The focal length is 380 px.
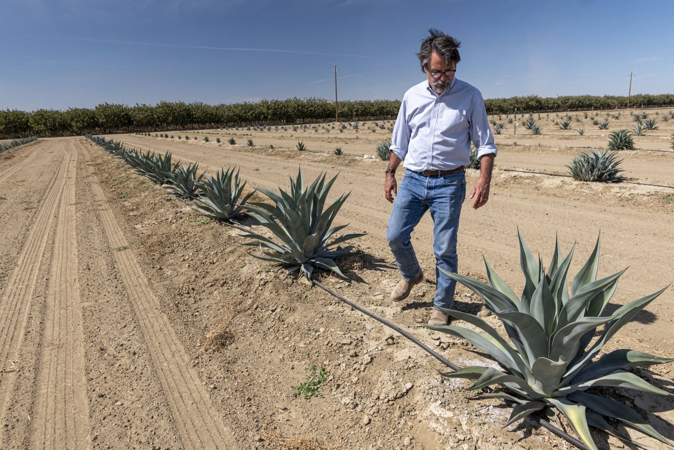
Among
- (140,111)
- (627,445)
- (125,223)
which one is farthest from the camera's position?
(140,111)

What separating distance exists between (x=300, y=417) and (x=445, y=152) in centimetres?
198

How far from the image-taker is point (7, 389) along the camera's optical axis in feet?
9.15

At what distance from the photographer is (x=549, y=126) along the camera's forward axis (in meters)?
28.9

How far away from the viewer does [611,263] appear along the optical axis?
4.49m

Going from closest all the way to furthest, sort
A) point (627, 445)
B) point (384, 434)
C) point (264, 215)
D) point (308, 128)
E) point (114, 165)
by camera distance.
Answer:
point (627, 445)
point (384, 434)
point (264, 215)
point (114, 165)
point (308, 128)

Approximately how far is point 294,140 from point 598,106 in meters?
68.0

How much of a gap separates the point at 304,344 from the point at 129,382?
51.7 inches

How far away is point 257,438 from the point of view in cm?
234

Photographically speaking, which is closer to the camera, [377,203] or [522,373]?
[522,373]

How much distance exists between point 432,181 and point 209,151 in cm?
2135

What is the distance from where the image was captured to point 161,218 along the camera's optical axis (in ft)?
22.9

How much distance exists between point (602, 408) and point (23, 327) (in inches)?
180

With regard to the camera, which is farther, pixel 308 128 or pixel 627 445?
pixel 308 128

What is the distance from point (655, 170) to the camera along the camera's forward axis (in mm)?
9602

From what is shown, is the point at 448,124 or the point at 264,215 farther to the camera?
the point at 264,215

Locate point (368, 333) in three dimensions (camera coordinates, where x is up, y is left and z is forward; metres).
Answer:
(-0.84, -0.25, 2.97)

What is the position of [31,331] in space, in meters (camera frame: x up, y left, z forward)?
(-0.98, 2.80, 3.54)

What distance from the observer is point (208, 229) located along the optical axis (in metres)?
5.84

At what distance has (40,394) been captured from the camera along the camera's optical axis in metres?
2.73

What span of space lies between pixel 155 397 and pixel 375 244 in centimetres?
333

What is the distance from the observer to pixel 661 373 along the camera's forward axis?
240 centimetres

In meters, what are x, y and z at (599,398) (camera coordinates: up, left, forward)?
(-0.86, -1.31, 1.92)
